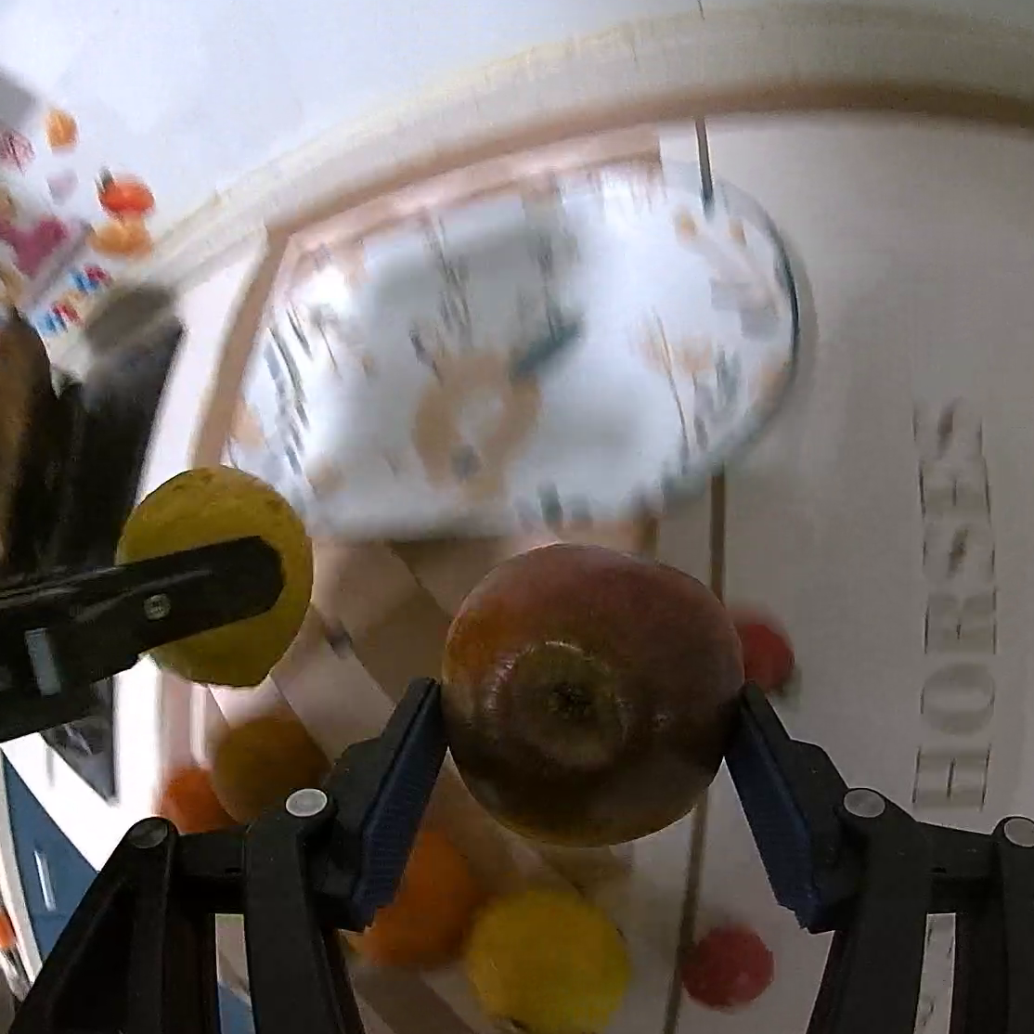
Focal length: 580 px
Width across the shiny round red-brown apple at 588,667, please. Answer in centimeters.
It's about 5.4 cm across.
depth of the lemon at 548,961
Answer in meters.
It's roughly 0.134 m from the lens.
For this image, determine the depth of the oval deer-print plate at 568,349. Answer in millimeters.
Roughly 221 mm.
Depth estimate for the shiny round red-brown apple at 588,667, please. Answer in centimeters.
The camera is 9.3 cm from the shiny round red-brown apple at 588,667.
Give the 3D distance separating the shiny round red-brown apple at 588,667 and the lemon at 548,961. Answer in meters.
Estimated: 0.110 m.
